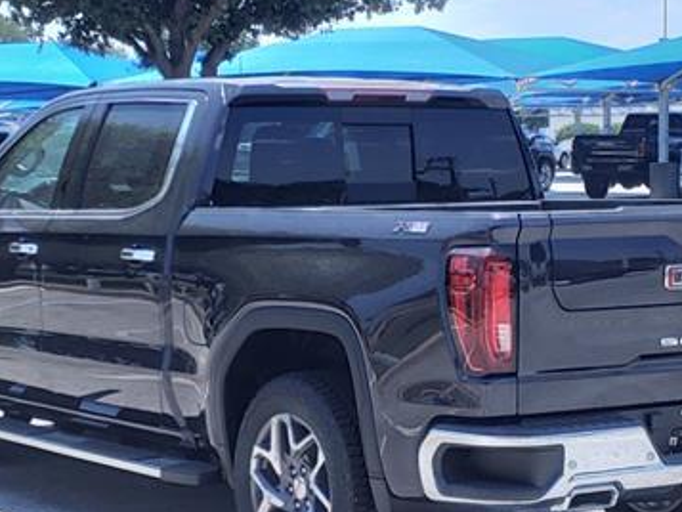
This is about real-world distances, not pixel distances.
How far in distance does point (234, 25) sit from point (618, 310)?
74.3 ft

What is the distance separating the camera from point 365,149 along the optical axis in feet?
24.0

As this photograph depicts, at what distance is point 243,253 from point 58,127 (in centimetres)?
193

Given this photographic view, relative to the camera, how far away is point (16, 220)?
792 cm

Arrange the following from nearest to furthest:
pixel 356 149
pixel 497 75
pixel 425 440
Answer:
1. pixel 425 440
2. pixel 356 149
3. pixel 497 75

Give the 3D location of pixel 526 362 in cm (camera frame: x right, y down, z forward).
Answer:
(61, 35, 541)

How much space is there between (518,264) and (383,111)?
210 centimetres

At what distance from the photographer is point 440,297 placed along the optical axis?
544cm

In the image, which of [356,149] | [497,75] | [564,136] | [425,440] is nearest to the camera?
[425,440]

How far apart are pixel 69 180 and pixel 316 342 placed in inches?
75.8

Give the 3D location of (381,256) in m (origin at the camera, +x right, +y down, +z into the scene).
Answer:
(0.14, 0.00, 5.68)

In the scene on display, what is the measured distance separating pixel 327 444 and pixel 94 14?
19863 millimetres

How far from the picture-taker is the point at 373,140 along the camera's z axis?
731cm

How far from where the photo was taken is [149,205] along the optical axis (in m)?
7.01

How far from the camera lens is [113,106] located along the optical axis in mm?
7554

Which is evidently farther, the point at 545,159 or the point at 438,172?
the point at 545,159

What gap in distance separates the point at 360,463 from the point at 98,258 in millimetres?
1890

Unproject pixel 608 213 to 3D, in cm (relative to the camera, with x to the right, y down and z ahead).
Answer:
(92, -15, 567)

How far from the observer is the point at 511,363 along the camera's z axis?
541cm

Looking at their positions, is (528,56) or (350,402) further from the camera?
(528,56)

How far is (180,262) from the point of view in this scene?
22.0 ft

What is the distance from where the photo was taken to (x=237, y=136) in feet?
22.9

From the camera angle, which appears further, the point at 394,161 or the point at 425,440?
the point at 394,161
